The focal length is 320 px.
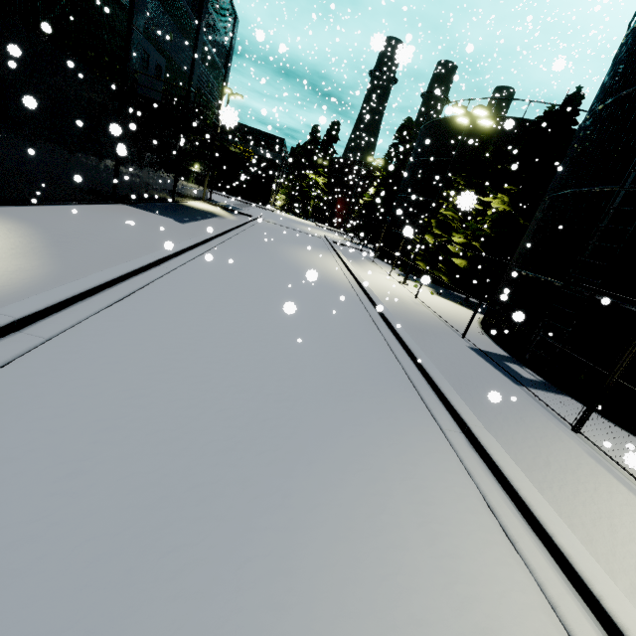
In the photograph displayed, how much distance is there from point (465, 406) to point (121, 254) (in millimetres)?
10505

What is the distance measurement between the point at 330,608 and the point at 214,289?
25.4 feet

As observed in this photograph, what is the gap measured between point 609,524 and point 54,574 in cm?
687

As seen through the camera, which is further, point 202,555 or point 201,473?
point 201,473

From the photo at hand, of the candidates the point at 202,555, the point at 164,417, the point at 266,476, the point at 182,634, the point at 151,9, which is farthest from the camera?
the point at 151,9

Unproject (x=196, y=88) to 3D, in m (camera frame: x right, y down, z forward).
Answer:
(-8.64, -16.25, 22.56)

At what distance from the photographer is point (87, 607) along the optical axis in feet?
7.24

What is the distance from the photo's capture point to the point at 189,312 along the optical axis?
7.11 m

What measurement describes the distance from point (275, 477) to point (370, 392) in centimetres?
301

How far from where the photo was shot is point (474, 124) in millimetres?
23125

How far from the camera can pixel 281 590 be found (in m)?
2.65

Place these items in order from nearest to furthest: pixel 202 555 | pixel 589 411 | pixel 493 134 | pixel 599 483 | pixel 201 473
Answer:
pixel 202 555
pixel 201 473
pixel 599 483
pixel 589 411
pixel 493 134

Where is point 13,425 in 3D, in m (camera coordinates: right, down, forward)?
(-3.15, 1.11, 3.29)

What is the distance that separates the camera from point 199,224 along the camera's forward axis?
1944cm

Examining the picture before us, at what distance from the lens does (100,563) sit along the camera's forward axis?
2459mm

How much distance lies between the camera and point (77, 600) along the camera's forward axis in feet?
7.29

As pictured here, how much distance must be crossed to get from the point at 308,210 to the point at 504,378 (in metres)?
53.2

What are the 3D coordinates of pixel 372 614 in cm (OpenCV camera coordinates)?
(46, 252, 270)

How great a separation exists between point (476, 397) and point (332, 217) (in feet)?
184

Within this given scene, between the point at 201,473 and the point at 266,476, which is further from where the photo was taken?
the point at 266,476

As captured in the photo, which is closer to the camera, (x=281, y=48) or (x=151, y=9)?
(x=281, y=48)

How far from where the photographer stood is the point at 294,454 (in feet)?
13.5

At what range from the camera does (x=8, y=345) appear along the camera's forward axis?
168 inches
